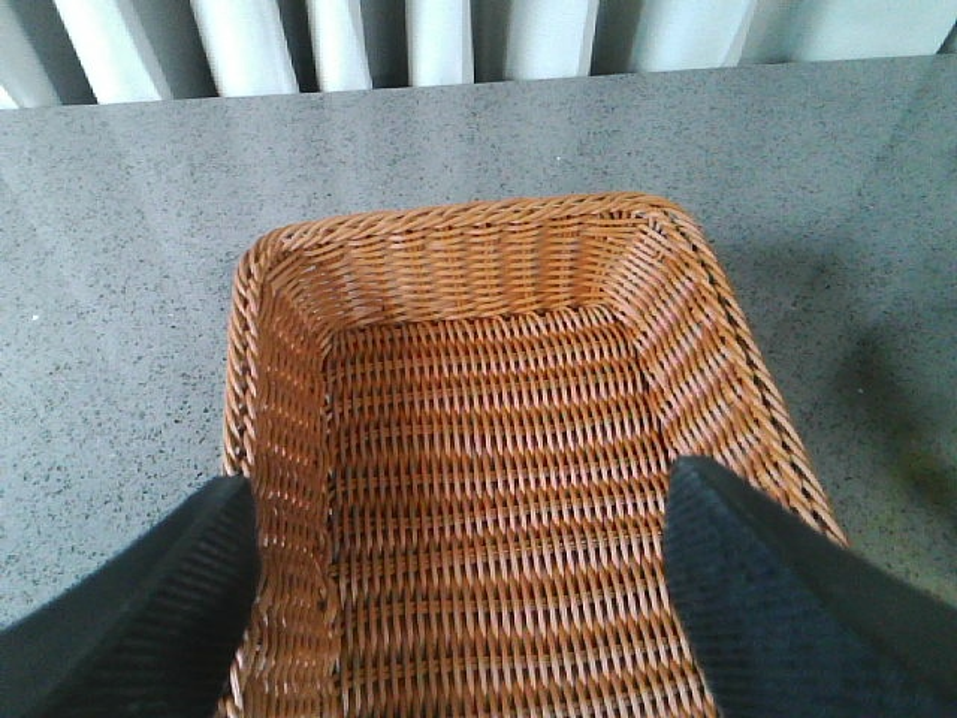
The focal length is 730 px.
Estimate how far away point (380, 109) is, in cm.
55.5
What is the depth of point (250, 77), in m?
0.553
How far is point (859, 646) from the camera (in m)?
0.067
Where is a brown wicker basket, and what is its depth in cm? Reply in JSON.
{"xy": [470, 388], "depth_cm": 39.5}
